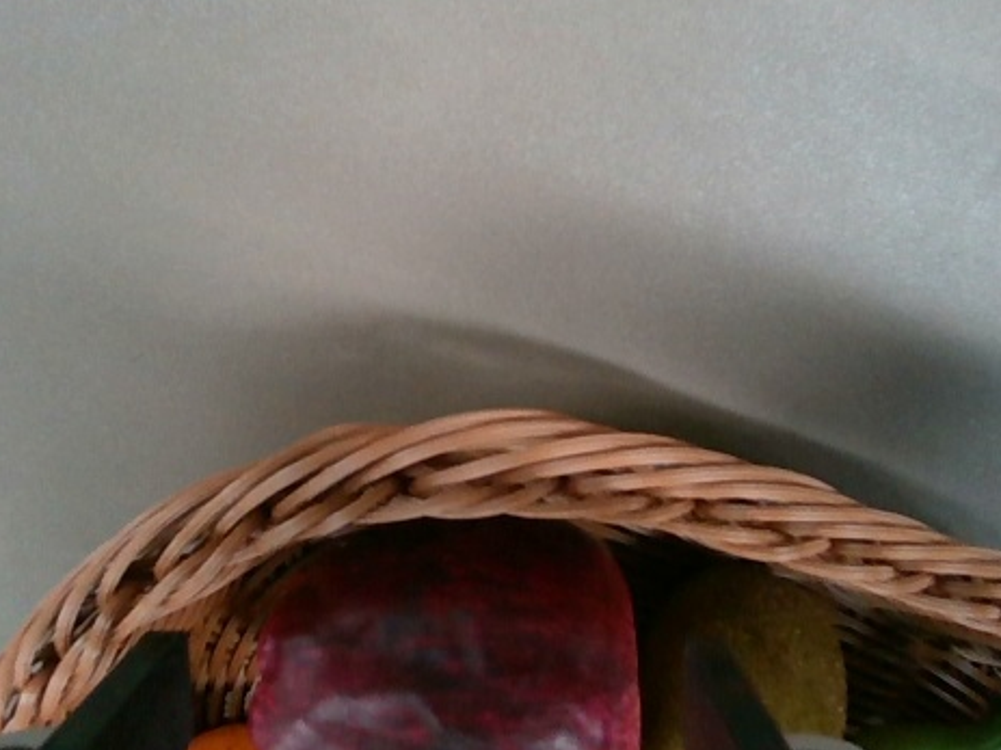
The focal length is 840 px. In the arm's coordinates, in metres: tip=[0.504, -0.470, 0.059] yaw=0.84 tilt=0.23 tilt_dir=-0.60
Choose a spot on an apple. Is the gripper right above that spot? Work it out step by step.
Apple: at (450, 688)
Going straight down, the gripper lands at: (436, 682)
Error right in the image ≈ 0.003 m
Error up in the image ≈ 0.005 m
Image right, in the arm's axes = (cos(yaw), sin(yaw)) = (cos(0.84), sin(0.84)) = (0.667, 0.745)
Image up, in the arm's axes = (-sin(yaw), cos(yaw)) = (-0.745, 0.667)
Move = error right * image right + error up * image up = 0.003 * (0.667, 0.745) + 0.005 * (-0.745, 0.667) = (-0.002, 0.006) m
Goal = tip + move = (0.504, -0.470) + (-0.002, 0.006) = (0.502, -0.464) m
Distance to move = sqrt((-0.002)^2 + 0.006^2) = 0.006 m
Lined up (within 0.02 m)? 0.006 < 0.02, so yes
